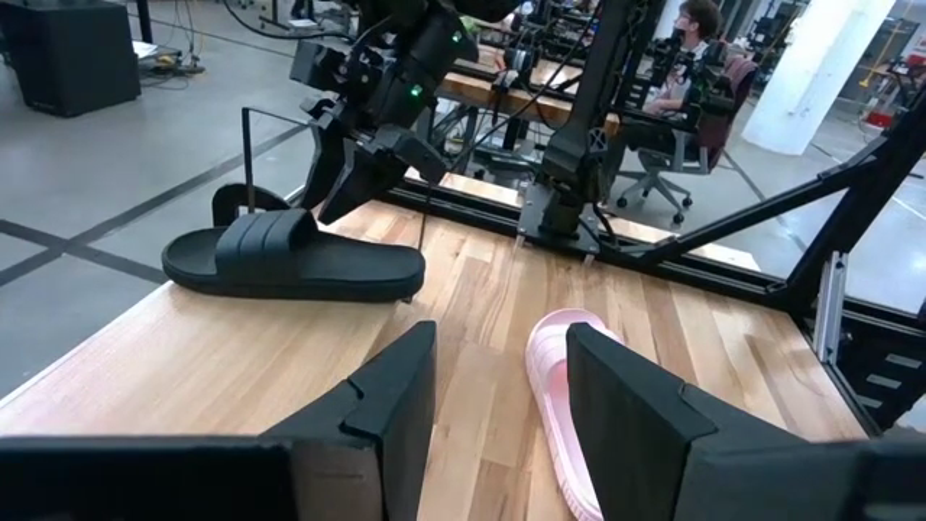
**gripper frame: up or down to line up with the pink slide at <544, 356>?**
To aim directly at the pink slide at <544, 356>, the end effector must shift, in its own frame, down.

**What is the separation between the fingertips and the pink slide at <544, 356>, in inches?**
15 inches from the fingertips.

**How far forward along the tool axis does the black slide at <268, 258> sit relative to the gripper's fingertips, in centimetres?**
31 centimetres more.

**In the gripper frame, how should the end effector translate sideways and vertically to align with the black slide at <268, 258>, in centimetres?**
You'd move 19 centimetres to the left and 9 centimetres down.

